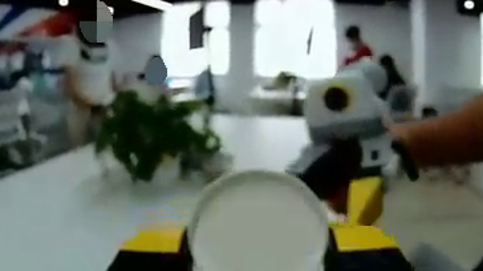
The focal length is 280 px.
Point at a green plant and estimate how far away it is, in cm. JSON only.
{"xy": [143, 132], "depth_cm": 73.5}
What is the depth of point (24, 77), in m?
3.667
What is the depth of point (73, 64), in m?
1.322
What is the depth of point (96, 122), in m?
1.351
